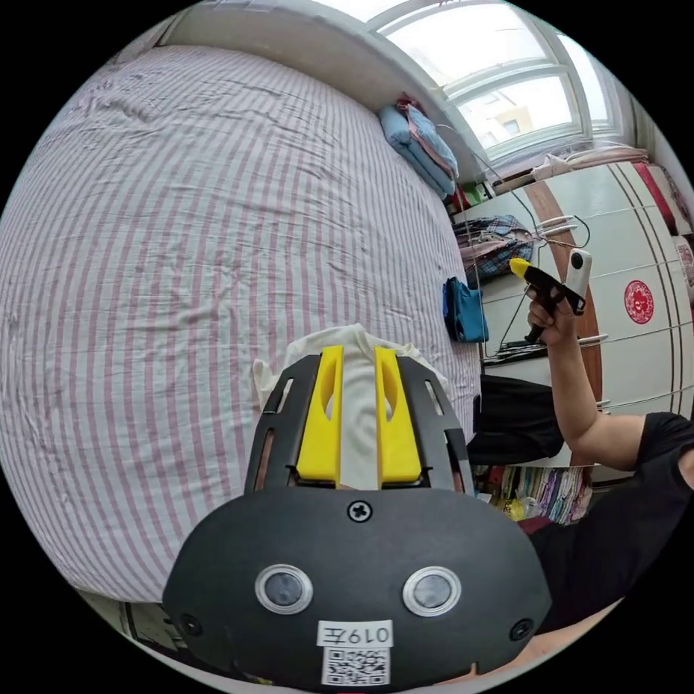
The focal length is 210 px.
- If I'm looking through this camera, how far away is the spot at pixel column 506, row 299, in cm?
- That's 184.6 cm.
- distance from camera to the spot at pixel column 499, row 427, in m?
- I'd say 1.721 m.
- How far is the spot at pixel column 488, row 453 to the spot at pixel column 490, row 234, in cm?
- About 230.4 cm apart.
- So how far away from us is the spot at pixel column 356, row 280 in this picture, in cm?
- The spot at pixel column 356, row 280 sits about 69.2 cm away.
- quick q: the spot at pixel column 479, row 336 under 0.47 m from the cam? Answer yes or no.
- no
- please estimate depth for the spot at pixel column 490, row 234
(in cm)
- Roughly 168.4 cm from the viewpoint.
